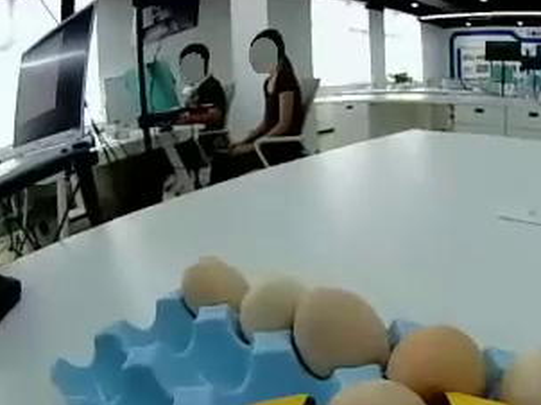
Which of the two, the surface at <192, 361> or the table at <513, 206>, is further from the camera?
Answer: The table at <513, 206>.
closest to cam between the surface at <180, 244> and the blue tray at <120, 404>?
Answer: The blue tray at <120, 404>.
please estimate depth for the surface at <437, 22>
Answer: 571.4 cm.
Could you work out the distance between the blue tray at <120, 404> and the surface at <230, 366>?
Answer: 6.0 cm.
